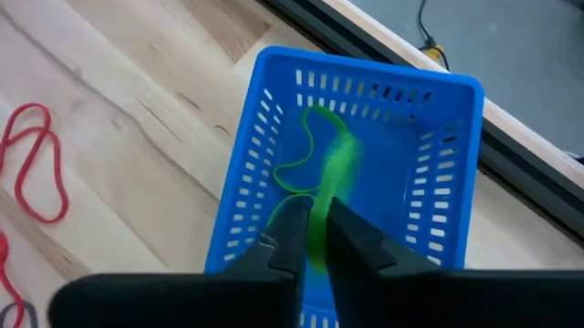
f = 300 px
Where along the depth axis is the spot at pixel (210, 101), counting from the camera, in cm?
21.3 cm
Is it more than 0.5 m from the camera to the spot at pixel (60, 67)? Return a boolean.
false
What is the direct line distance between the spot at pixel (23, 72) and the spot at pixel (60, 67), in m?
0.031 m
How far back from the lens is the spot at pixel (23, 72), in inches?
9.0 in
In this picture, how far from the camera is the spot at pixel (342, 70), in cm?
15.2 cm
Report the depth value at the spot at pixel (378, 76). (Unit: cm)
15.0 cm
